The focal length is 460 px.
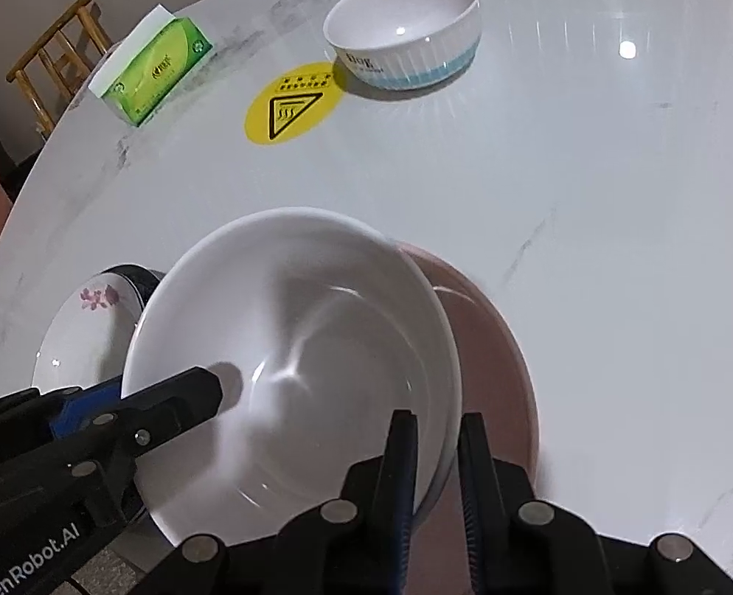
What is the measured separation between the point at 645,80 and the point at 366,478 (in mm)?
309

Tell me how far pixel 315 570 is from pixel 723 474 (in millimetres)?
195

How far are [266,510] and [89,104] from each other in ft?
2.432

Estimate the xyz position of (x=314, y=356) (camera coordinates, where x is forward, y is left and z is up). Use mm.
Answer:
(176, 21, -23)

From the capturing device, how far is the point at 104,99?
44.2cm

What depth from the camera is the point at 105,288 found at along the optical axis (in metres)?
0.307

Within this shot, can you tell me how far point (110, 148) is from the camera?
0.481m

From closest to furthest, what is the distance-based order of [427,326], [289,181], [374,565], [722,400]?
[374,565]
[427,326]
[722,400]
[289,181]

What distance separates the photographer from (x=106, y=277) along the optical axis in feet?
0.990

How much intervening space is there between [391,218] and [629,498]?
20.3cm

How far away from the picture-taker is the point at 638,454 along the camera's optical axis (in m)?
0.171

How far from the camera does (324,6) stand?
16.67 inches

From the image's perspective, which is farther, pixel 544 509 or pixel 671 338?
pixel 671 338

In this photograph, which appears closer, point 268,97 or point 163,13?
point 268,97

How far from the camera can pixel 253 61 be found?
1.383 ft

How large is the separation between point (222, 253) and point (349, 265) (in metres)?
0.046

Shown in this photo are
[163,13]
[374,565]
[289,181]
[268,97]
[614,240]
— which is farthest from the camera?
[163,13]

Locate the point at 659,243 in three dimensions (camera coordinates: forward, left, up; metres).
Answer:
(0.203, -0.154, 0.030)

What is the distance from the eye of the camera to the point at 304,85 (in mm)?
365

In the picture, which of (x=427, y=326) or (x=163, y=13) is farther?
(x=163, y=13)

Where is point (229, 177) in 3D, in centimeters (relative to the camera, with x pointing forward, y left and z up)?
(34.9, 11.3, 9.7)

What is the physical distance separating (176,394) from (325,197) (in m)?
0.192

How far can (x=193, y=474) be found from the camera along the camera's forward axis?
150mm
